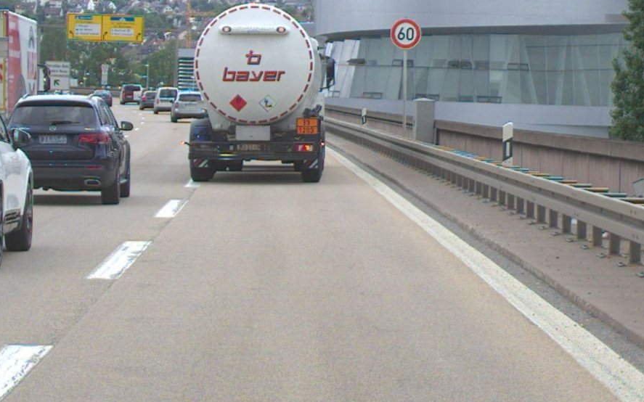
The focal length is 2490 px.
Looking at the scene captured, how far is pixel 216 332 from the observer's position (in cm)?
1674

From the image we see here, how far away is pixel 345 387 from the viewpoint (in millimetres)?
13409

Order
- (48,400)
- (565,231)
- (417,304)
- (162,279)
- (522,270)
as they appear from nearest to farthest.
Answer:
(48,400) < (417,304) < (162,279) < (522,270) < (565,231)

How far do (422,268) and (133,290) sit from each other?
3987mm

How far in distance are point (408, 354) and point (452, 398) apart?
2243 mm

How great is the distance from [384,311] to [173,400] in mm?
5676

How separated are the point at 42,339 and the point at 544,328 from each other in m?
3.59

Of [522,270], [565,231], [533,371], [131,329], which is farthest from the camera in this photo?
[565,231]

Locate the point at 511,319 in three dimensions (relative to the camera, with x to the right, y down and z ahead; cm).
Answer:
(137, 85, 1799)

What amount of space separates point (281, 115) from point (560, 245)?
67.0 feet

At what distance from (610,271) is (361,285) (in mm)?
2503

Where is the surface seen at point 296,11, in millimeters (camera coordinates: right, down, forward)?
(-468, -3485, 45900)

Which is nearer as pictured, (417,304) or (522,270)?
(417,304)

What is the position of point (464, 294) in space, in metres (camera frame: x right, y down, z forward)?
(1.15, 0.75, 20.11)

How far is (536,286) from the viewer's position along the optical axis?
2132cm

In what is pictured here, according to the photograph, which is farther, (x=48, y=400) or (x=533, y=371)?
(x=533, y=371)

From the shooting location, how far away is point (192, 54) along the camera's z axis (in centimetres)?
4580

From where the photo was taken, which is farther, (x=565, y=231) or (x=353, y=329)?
(x=565, y=231)

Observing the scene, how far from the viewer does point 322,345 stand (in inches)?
621

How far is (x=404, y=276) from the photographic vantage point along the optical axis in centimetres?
2235

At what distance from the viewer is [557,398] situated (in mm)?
13131

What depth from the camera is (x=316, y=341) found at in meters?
16.1

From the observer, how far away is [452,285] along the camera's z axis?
70.1 feet
